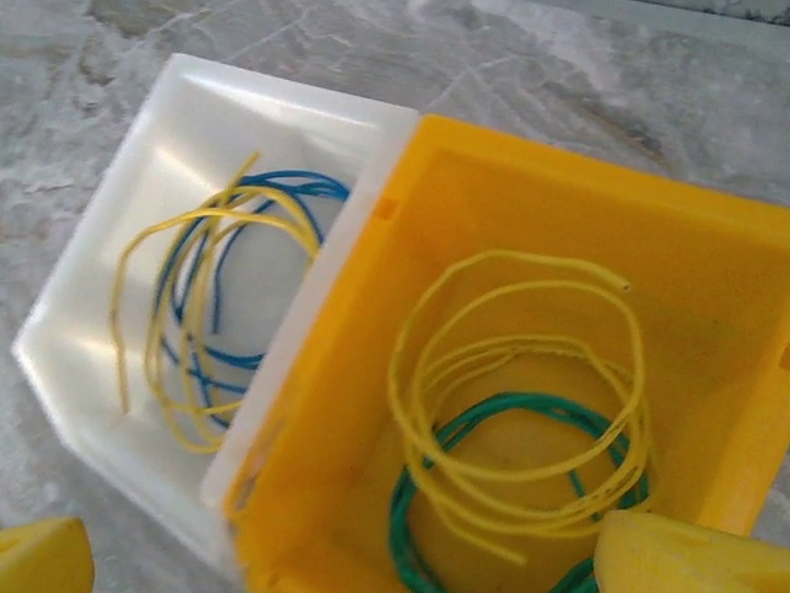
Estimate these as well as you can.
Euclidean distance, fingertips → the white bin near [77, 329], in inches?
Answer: 7.4 in
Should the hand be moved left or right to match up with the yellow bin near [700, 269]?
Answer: Right
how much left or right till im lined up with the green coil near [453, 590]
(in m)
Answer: 0.042 m to the right
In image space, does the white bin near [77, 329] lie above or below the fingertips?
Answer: Above
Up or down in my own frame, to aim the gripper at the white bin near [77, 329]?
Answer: Down
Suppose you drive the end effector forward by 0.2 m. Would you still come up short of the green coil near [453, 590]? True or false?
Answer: False
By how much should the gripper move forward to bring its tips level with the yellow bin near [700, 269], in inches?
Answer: 3.2 in
